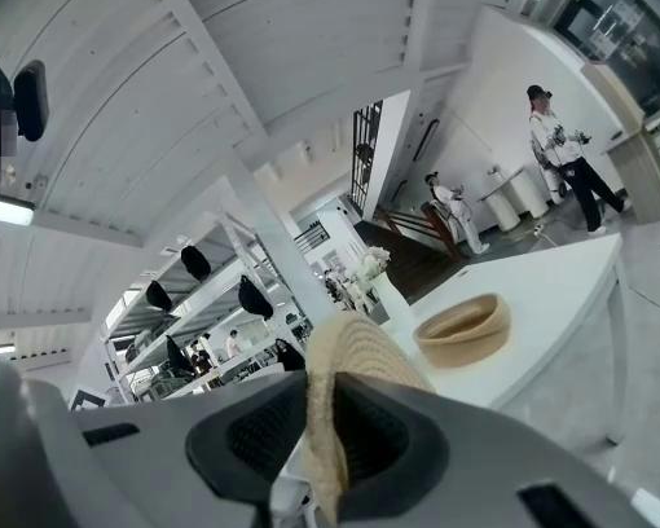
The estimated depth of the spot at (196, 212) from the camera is 195.1 cm.
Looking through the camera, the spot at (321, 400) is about 9.4 cm away.
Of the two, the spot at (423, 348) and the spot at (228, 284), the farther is the spot at (228, 284).
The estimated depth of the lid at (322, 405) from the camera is 9.3 cm.
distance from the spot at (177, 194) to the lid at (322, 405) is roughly 261.3 cm
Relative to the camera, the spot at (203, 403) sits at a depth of 5.5 cm.
